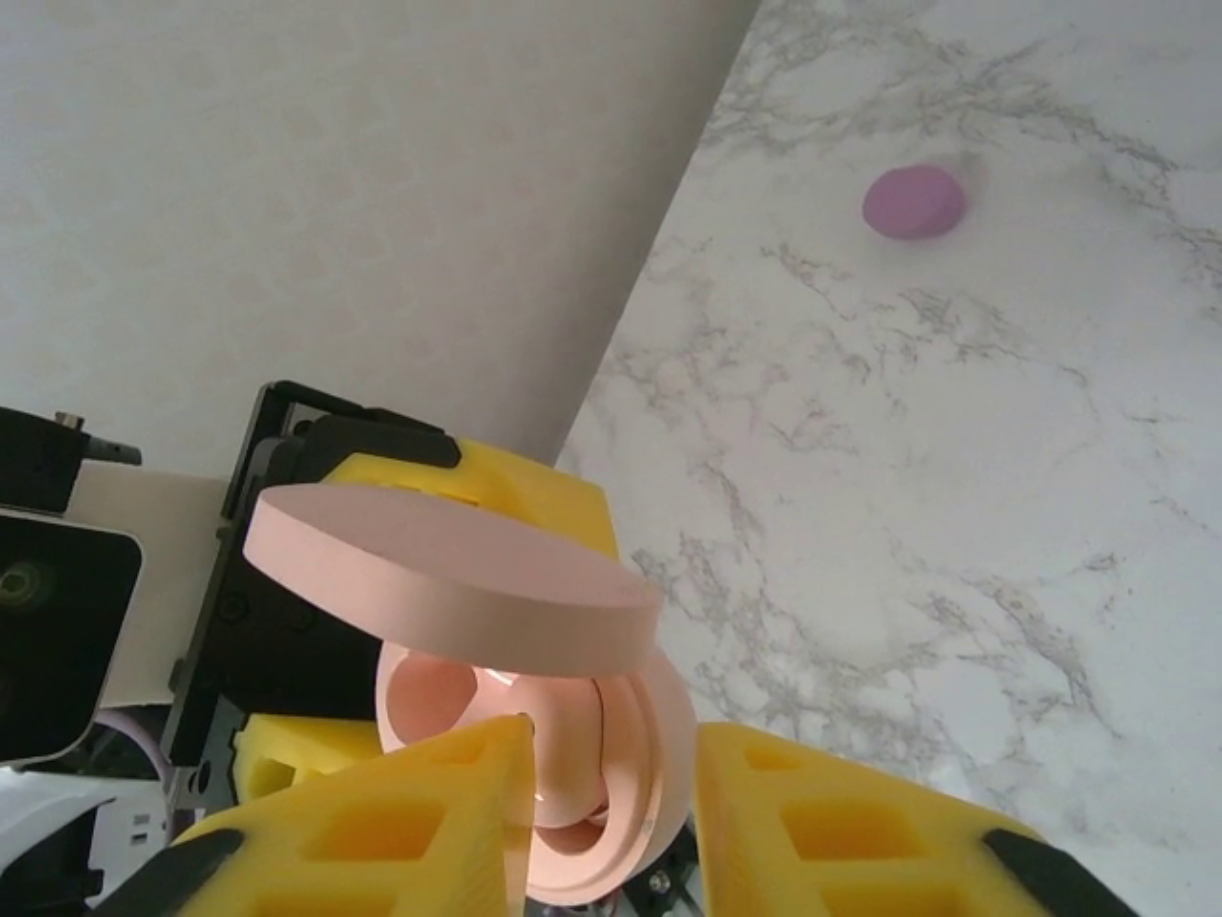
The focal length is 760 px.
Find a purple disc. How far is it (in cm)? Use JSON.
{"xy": [919, 201], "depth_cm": 45.3}
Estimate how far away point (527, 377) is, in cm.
76.4
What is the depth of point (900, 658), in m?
0.423
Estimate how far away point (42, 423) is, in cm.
13.3
